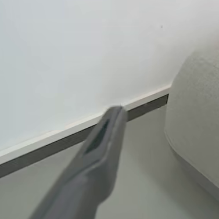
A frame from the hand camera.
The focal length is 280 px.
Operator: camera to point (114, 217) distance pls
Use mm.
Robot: Measured from the camera, point (114, 217) is 631 mm away.
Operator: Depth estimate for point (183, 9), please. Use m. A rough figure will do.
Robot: Measured from the camera, point (183, 9) is 0.77 m away.
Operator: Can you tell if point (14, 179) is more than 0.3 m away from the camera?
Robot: Yep.
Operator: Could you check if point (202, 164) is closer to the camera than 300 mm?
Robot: Nope.
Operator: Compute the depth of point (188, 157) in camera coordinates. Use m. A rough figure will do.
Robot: Seen from the camera, point (188, 157) lies at a depth of 0.59 m.
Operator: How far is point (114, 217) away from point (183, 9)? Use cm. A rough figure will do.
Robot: The real-world distance between point (114, 217) and point (183, 9) is approximately 57 cm.
